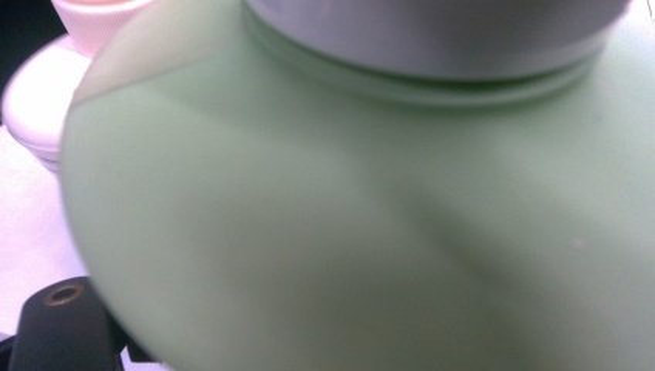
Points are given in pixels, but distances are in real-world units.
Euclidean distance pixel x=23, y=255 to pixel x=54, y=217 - 0.037 m.
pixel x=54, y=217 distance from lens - 0.286 m.
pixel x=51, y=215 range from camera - 0.287 m.
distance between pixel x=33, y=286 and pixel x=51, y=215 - 0.064 m.
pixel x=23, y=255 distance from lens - 0.264 m.
